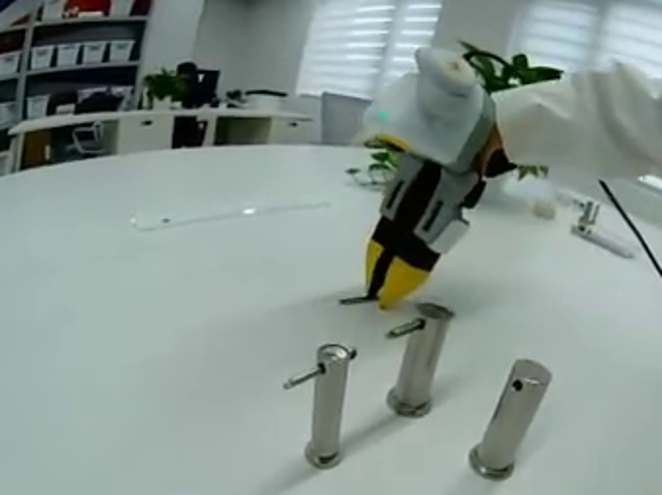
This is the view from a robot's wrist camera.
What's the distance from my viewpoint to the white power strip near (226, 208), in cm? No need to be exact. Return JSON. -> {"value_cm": 56}
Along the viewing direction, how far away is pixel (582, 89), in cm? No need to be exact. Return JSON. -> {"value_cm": 26}
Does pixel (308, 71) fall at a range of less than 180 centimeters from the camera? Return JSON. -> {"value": false}
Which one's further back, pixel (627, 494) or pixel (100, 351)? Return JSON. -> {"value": "pixel (100, 351)"}
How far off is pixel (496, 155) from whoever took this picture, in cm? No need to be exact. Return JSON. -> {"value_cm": 30}
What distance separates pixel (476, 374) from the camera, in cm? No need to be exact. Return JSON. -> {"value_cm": 27}
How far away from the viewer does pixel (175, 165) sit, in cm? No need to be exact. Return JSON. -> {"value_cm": 82}
